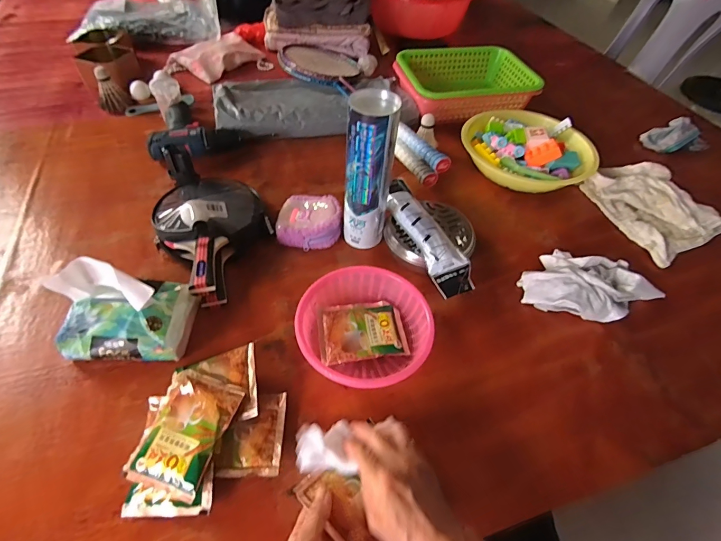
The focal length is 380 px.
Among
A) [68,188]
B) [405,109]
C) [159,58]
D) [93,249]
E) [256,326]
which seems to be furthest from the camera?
[159,58]

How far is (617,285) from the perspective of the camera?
1.833 ft

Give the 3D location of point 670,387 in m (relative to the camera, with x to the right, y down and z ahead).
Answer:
(0.403, 0.152, 0.489)

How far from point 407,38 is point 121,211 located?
959mm

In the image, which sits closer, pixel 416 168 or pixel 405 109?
pixel 416 168

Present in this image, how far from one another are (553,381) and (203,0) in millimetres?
1377

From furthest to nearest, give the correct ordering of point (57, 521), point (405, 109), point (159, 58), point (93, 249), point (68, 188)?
point (159, 58) → point (405, 109) → point (68, 188) → point (93, 249) → point (57, 521)

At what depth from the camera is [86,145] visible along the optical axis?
2.536ft

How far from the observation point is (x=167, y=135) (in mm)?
708

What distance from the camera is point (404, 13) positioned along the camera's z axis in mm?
1104

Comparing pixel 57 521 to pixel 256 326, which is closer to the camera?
pixel 57 521

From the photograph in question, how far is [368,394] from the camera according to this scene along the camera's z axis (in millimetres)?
457

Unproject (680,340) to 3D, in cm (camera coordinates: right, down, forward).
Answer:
(45.6, 10.0, 53.7)

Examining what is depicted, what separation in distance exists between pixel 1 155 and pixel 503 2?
1.552m

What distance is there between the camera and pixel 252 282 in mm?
560

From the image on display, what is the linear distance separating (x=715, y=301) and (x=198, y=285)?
2.608 feet

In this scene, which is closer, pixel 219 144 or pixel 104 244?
pixel 104 244

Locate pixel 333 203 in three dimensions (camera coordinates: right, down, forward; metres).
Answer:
(-0.046, -0.112, 0.629)

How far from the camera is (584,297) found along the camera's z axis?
1.696ft

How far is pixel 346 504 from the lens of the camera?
0.362 meters

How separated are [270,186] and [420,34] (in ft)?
2.560

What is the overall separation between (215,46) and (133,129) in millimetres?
326

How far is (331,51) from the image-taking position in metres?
1.040
